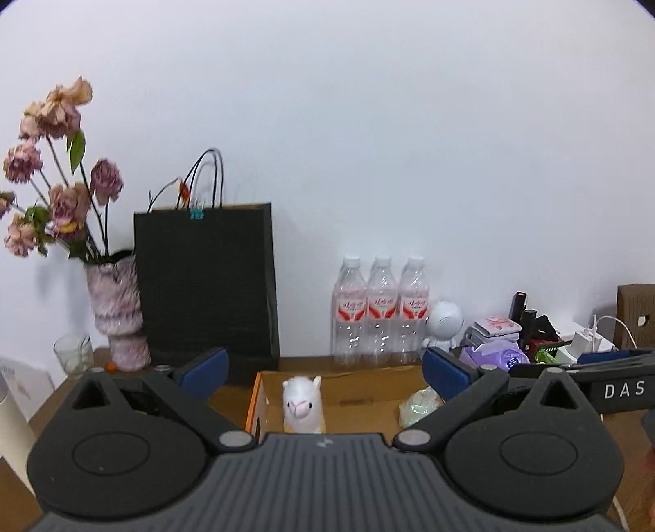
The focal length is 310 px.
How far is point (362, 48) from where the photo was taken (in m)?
0.47

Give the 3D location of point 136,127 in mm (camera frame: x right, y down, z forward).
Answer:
(-389, -301, 487)

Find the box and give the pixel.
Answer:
(256, 393)

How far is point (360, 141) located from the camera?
20.76 inches

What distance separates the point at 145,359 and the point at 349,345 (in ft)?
1.41

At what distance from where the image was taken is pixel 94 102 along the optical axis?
1.489 ft

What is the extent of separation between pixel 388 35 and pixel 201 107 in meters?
0.40

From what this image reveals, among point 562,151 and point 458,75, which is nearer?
point 458,75

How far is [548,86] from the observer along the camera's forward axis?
489mm

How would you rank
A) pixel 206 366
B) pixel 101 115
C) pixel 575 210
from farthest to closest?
pixel 575 210, pixel 101 115, pixel 206 366

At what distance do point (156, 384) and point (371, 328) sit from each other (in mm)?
532

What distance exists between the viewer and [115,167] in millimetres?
369

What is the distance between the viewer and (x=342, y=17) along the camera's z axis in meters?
0.45

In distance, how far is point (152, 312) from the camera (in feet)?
1.60

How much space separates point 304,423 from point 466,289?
460mm

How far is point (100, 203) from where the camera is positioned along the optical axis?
0.38 metres

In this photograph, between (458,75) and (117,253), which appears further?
(117,253)

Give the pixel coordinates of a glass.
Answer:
(73,354)

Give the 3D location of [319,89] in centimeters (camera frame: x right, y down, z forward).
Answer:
(-1.3, -34.3, 49.4)
